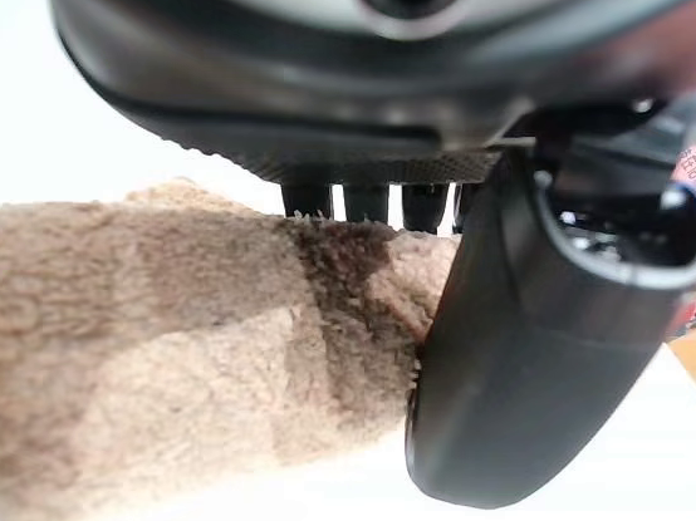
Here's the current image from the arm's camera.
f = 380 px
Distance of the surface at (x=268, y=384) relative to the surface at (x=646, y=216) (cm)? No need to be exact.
9
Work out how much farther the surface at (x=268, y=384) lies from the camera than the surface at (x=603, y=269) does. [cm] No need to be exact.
3
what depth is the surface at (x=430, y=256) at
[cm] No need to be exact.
11
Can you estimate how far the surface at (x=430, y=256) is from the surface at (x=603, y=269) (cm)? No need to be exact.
6
